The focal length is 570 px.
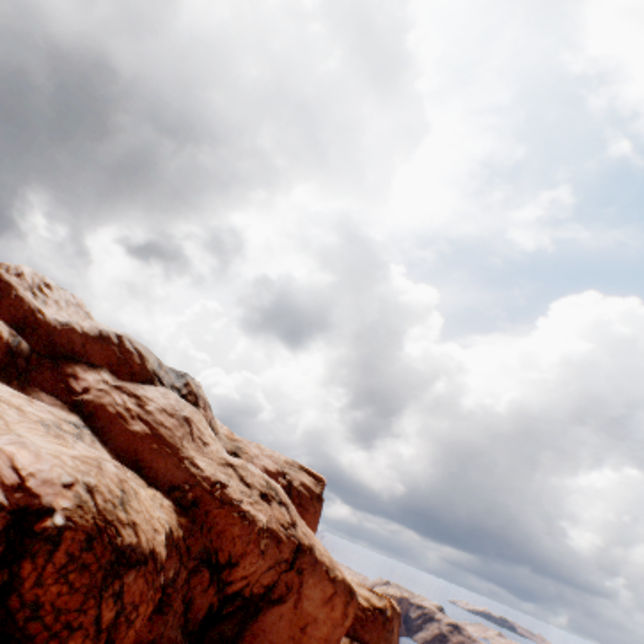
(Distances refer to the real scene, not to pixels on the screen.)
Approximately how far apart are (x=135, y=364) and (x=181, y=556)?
1239 cm

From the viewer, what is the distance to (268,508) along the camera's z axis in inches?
1290

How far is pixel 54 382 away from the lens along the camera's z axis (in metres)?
28.2

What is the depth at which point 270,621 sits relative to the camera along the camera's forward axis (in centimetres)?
3131

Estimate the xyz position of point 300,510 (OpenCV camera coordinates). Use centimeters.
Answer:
(-168, 1454, 4209)

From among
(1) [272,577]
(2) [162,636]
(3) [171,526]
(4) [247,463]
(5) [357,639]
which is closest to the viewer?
(2) [162,636]

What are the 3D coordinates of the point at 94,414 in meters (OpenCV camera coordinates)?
(-12.01, 4.92, 28.26)

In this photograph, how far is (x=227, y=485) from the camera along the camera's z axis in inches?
1208

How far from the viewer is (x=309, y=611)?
3310 cm

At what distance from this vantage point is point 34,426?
22.2m

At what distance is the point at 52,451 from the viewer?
18.8 meters

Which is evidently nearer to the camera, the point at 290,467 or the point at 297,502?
the point at 297,502

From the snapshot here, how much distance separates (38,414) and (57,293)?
18045mm

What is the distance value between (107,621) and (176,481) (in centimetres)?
1181

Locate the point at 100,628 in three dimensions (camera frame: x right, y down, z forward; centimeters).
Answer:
(-730, 1018, 1684)

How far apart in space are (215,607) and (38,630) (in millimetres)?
13600

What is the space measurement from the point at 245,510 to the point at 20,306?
647 inches

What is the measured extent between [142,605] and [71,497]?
5.50 metres

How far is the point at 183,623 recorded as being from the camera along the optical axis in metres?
24.6

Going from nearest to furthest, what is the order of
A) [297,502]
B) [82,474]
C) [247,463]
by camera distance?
[82,474], [247,463], [297,502]

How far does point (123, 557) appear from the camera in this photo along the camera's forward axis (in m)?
18.1

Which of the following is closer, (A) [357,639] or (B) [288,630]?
(B) [288,630]

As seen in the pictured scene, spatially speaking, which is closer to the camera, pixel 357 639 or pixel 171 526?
pixel 171 526
